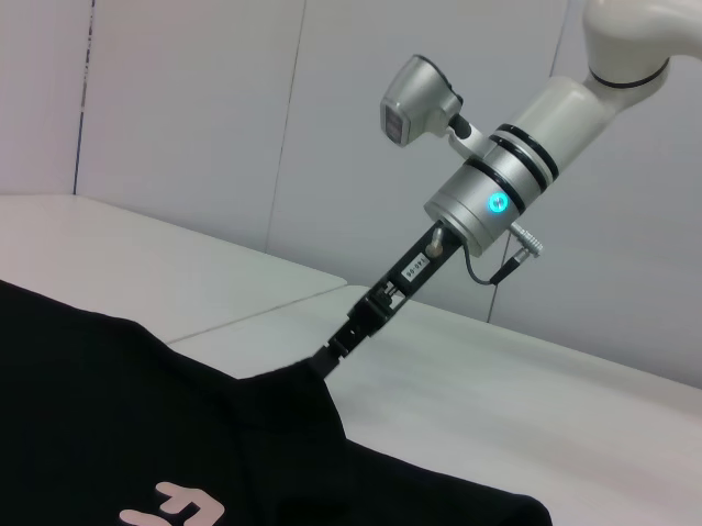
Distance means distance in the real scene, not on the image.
For the log: distance between point column 368, row 423 and point column 324, row 400? Round it.
2 inches

depth of point column 281, row 127
Round it.
40 inches

Is point column 34, row 400 less than 40 inches from the camera?
Yes

What's the depth to point column 368, row 423? Round it.
21 inches

the depth at point column 324, row 400? Round it.
20 inches

